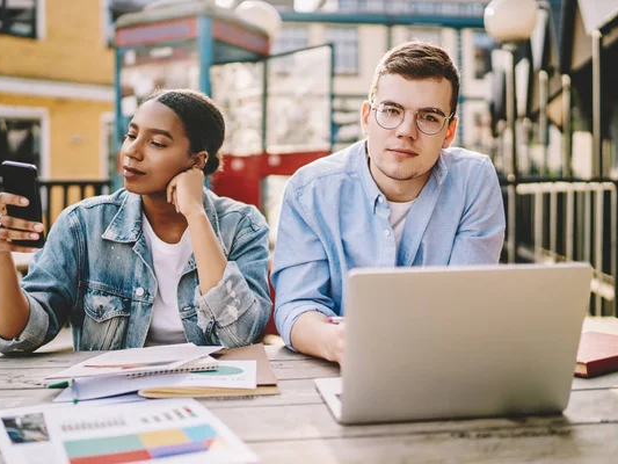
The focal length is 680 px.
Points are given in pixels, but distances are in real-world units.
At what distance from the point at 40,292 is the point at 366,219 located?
84 cm

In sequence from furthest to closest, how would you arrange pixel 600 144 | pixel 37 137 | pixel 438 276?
1. pixel 37 137
2. pixel 600 144
3. pixel 438 276

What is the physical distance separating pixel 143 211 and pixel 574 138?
1102cm

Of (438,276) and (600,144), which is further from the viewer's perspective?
(600,144)

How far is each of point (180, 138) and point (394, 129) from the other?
58 centimetres

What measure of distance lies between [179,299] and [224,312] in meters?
0.18

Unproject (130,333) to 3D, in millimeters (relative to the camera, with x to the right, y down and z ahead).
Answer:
(-458, 260, 1730)

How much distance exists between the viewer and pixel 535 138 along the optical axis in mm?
17755

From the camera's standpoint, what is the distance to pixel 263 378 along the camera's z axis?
1306 mm

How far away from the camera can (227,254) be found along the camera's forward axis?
1.85 m

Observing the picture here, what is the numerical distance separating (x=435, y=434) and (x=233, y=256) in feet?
3.11

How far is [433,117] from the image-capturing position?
170 cm

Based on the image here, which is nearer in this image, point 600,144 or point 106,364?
point 106,364

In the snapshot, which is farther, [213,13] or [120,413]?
[213,13]

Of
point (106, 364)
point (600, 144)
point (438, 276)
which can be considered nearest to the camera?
point (438, 276)

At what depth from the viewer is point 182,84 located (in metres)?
5.40

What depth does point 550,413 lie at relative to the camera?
3.75ft

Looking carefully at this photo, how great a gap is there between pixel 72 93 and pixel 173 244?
961cm

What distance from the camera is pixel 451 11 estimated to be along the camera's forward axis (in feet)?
96.2

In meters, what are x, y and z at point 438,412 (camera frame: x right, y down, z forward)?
(0.21, 0.29, 1.08)

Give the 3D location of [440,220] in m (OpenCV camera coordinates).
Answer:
(0.35, -0.03, 1.80)

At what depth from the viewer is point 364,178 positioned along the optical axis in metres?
1.81

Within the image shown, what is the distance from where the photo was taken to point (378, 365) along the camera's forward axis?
3.26 feet
